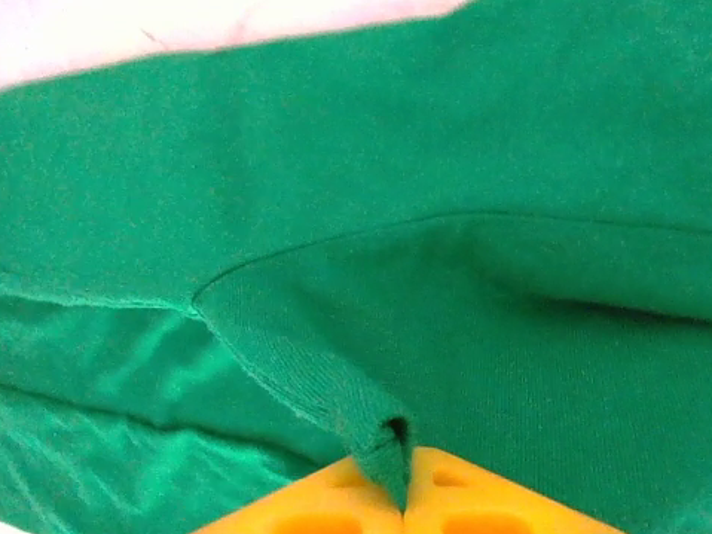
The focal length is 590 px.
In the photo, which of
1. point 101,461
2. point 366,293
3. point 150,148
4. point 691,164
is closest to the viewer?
point 691,164

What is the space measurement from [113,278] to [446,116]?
0.187 meters

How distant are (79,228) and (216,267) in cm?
9.6

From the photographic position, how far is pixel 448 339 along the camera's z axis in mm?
205

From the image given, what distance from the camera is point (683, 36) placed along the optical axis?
0.155 metres

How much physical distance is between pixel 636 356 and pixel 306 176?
0.442ft

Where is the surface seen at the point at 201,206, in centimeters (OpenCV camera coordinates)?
(-6.7, -2.7, 26.0)

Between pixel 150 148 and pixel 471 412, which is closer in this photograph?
pixel 471 412

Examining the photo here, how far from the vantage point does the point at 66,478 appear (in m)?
0.351

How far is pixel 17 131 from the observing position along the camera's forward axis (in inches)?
12.52

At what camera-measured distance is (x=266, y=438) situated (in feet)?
0.857

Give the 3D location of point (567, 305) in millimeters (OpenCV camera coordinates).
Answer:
(69, 13, 186)

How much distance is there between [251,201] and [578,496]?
0.538 ft

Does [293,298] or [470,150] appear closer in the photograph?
[470,150]

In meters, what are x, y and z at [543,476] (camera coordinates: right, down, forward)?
(0.060, 0.067, 0.184)

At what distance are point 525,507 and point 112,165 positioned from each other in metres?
0.268

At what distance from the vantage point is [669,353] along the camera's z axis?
0.555ft

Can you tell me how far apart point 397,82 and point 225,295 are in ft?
0.362

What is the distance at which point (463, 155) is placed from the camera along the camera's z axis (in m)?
0.195

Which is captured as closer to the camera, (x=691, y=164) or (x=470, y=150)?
(x=691, y=164)

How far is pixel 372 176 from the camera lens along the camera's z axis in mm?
215

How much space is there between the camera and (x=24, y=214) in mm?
328

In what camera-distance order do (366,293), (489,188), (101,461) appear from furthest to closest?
(101,461)
(366,293)
(489,188)
